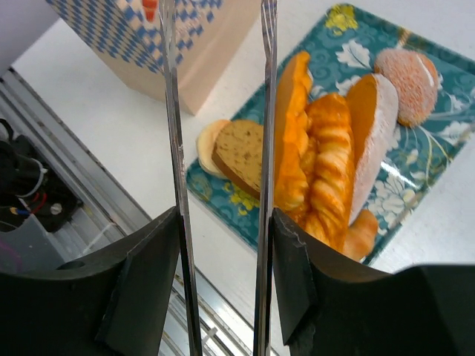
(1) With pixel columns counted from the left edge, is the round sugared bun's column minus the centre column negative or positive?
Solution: Positive
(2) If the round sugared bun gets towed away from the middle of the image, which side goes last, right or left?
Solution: Left
